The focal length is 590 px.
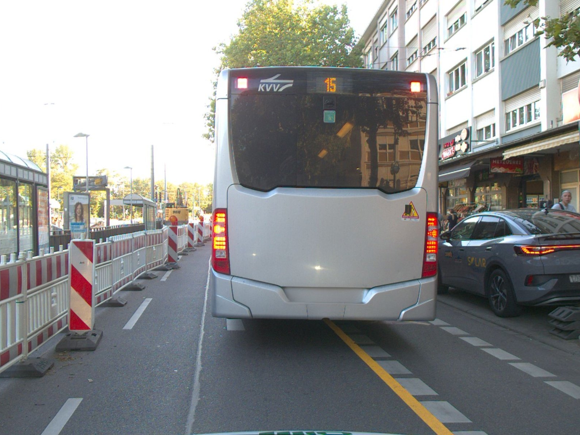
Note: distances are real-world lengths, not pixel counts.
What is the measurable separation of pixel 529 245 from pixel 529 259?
0.63ft

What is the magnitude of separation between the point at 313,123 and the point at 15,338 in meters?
3.54

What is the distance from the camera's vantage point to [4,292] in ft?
16.5

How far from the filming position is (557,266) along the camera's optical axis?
27.5 feet

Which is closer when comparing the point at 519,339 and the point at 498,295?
the point at 519,339

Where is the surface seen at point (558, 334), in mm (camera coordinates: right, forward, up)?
(3509, 7756, -1462)

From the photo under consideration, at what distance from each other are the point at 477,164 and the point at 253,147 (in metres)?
19.8

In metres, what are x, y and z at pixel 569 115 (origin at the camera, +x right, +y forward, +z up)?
(7.23, 15.31, 2.52)

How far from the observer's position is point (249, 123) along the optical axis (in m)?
6.22

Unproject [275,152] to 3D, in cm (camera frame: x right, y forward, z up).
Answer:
(-16, 626, 67)

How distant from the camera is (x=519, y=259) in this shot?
28.5 ft

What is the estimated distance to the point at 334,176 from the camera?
6.27 m

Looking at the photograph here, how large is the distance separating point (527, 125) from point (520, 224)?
45.1 ft

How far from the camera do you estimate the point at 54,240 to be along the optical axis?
56.0 ft

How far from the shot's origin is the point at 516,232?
9.03 m

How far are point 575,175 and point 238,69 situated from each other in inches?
629

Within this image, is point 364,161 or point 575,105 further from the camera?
point 575,105

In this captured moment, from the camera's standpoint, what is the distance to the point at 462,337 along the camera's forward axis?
7419 mm

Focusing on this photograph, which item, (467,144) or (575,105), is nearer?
(575,105)

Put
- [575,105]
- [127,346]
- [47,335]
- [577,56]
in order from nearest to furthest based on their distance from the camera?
[47,335]
[127,346]
[577,56]
[575,105]

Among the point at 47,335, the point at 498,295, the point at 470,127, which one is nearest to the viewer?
the point at 47,335

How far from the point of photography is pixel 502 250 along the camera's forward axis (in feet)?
30.2

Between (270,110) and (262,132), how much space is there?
9.6 inches
